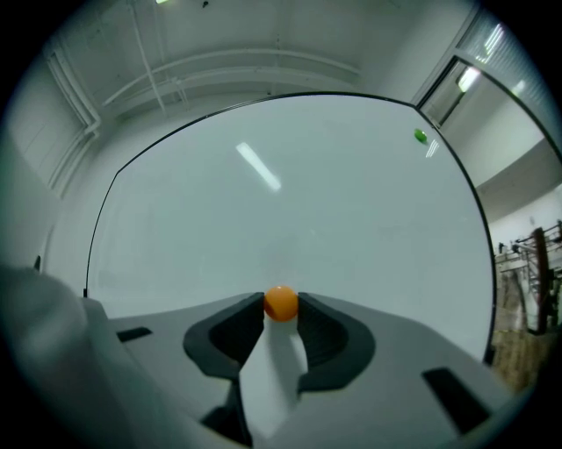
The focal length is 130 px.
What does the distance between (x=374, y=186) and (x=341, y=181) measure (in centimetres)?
4.1

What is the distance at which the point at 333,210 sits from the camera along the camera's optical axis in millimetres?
131

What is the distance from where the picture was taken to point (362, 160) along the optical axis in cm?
14.6

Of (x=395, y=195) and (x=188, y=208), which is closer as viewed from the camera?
(x=395, y=195)

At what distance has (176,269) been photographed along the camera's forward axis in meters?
0.137

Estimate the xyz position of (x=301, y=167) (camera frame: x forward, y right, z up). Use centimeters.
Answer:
(15.6, 2.4, 7.2)

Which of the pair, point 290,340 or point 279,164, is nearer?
point 290,340

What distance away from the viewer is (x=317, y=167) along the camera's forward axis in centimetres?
15.2

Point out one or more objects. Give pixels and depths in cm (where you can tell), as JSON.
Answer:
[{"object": "orange magnet", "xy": [282, 303], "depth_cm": 10.2}, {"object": "whiteboard", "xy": [291, 192], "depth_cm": 14.6}, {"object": "green magnet", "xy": [420, 135]}]

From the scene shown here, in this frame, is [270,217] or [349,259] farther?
[270,217]

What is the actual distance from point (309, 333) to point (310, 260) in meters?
0.061

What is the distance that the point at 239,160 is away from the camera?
17.8 cm

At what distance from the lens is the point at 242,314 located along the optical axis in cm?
7.1

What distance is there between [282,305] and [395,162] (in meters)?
0.222

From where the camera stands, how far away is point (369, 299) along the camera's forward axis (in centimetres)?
9.7

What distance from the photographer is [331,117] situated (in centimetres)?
18.6

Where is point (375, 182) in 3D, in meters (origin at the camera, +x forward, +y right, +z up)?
(0.134, 0.110, 0.050)

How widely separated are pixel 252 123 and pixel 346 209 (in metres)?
0.230
